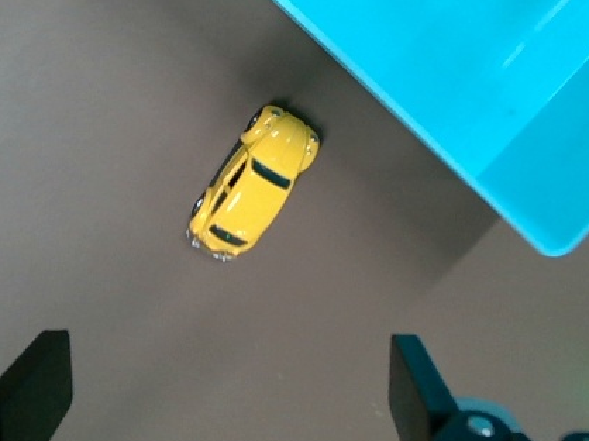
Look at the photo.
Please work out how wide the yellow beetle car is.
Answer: It measures about 4.9cm.
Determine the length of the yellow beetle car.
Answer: Around 10.8cm long.
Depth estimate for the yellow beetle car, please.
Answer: Its depth is about 34.2cm.
